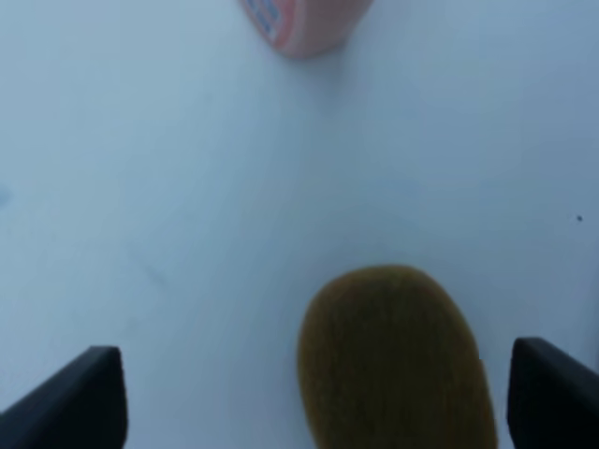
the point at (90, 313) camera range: 17.8 centimetres
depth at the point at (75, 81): 17.1 centimetres
